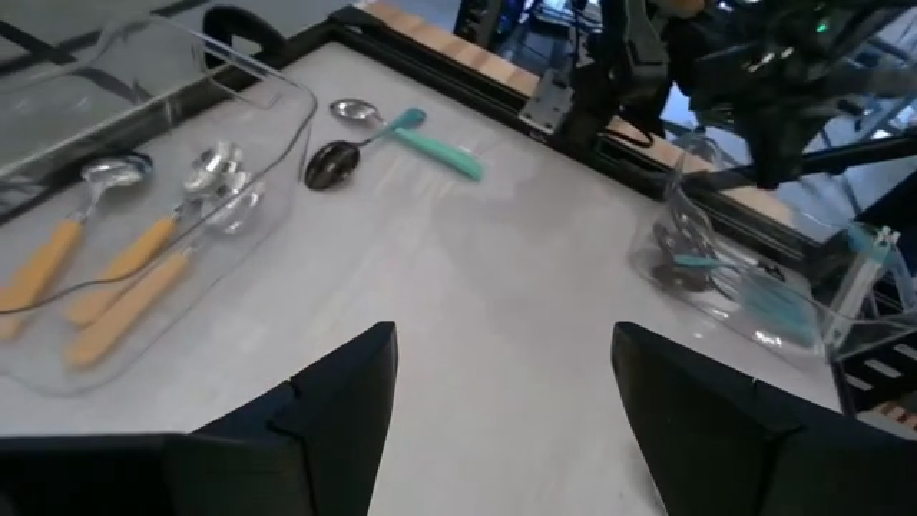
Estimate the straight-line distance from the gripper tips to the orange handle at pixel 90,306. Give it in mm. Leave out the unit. 338
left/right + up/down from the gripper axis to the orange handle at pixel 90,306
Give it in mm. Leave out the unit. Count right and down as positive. [-267, 81]
